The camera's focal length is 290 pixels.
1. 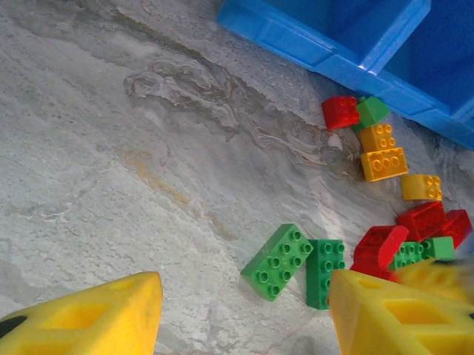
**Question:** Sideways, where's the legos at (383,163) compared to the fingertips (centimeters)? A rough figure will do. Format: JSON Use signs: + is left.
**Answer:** {"left_cm": -16}

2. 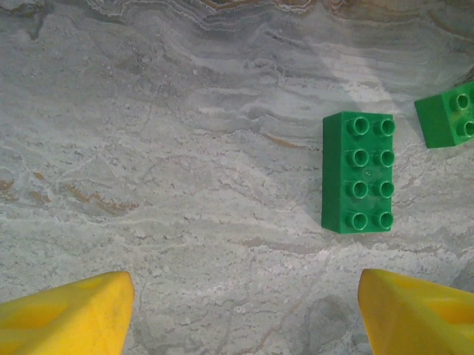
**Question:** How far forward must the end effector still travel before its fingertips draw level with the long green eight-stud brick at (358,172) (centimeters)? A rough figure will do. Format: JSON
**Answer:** {"answer_cm": 7}

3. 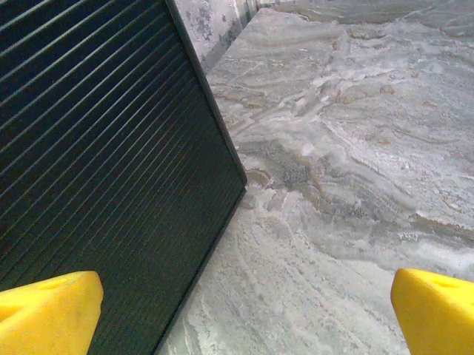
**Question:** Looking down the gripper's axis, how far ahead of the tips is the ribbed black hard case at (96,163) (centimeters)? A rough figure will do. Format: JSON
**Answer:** {"answer_cm": 4}

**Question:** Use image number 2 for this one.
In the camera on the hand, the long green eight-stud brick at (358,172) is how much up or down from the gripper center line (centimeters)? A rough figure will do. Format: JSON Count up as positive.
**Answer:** {"up_cm": 1}

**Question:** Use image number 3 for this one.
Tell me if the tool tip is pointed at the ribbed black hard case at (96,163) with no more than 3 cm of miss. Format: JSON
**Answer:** {"answer": false}

